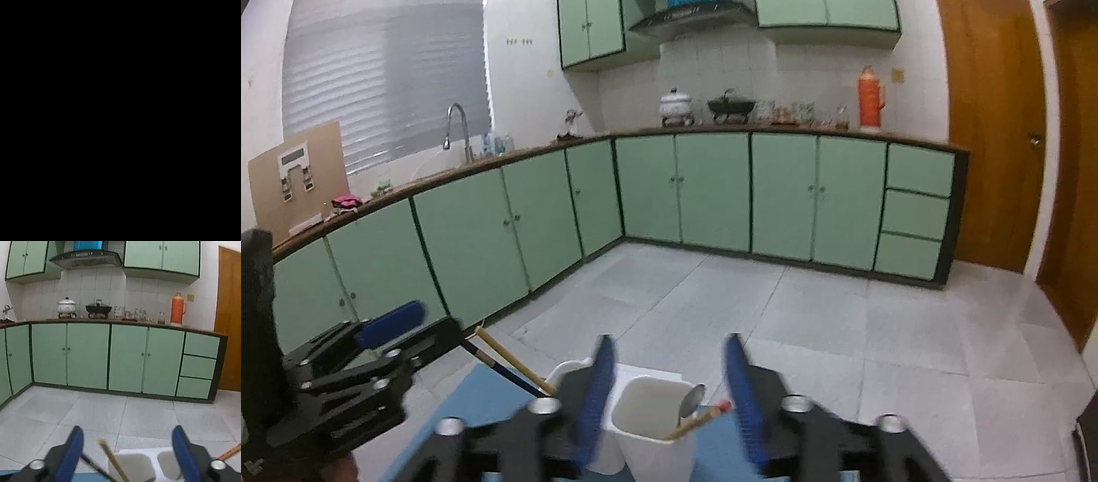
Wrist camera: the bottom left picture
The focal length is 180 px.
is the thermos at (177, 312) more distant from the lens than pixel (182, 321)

No.

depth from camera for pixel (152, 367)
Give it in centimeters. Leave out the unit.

181.5

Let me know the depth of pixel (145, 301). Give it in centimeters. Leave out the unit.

218.2

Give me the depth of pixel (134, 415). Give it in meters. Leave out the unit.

1.550

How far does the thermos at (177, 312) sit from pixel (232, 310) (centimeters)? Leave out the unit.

100.7

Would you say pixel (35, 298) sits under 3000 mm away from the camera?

Yes.

